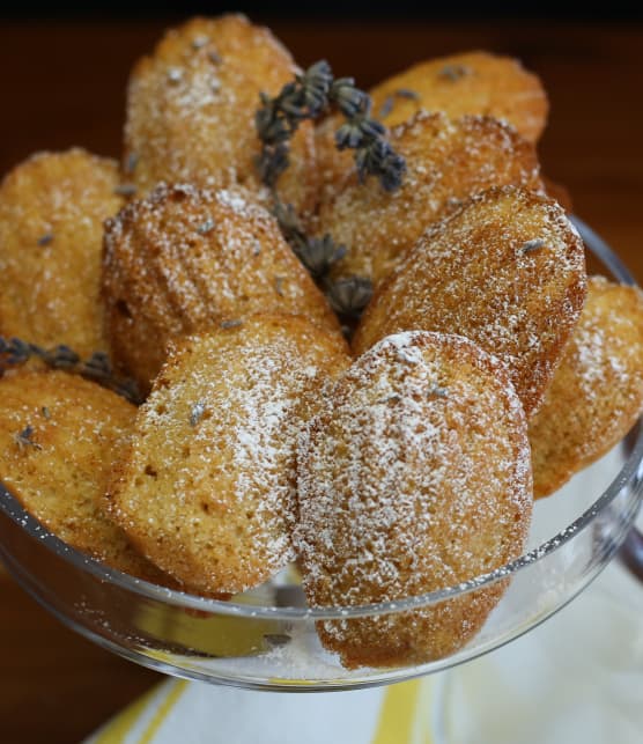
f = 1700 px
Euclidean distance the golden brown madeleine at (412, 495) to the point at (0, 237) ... 0.15 m.
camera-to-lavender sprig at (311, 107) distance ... 0.40 m.
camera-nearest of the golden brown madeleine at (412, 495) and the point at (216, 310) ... The golden brown madeleine at (412, 495).
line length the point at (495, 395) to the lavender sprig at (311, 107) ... 0.10 m.
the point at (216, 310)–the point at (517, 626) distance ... 0.10 m.
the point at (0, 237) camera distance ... 0.43 m.
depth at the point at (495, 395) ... 0.34 m.
